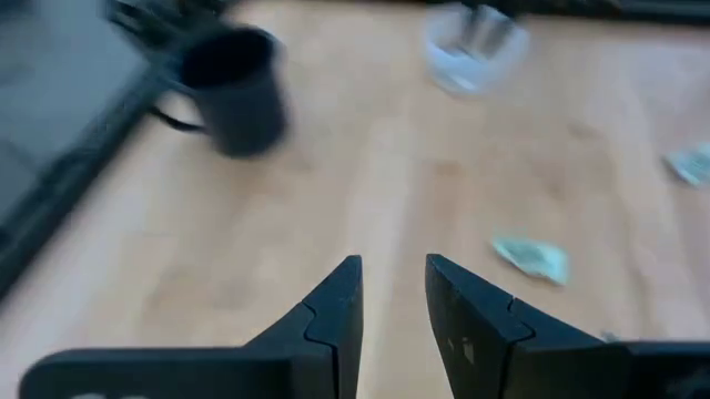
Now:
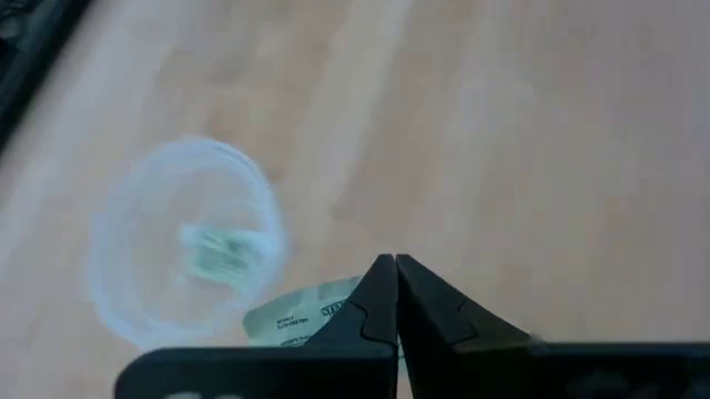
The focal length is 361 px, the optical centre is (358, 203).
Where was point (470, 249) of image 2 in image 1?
out of view
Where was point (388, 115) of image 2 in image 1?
[401, 343]
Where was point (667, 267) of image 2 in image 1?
out of view
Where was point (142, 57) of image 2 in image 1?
[142, 267]
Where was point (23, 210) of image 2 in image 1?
out of view
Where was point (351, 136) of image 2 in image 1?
[368, 366]
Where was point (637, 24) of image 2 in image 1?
[580, 263]
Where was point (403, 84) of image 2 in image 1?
[409, 311]
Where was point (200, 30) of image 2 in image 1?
[206, 243]
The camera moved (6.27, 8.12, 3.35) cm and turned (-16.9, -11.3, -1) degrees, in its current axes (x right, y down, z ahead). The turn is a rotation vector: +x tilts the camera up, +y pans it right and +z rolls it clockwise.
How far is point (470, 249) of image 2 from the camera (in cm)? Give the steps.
Same point in image 1: out of view, so can't triangulate
Depth by eye ≈ 19.8 cm
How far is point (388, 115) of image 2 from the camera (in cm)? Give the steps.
Same point in image 1: (401, 343)
Lens distortion: small
Without the rotation = (401, 343) rotated by (16.9, 11.3, 1) degrees = (469, 234)
Parallax in y = 234 - 115 = 119 px
Pixels from centre = 234 - 203 = 31 px
Depth = (focal length · move down - pixels from centre · move ahead) / parallax = (361 · 8.12 - 31 · 3.35) / 119 = (2931.32 - 103.85) / 119 = 2827.47 / 119 = 23.8 cm
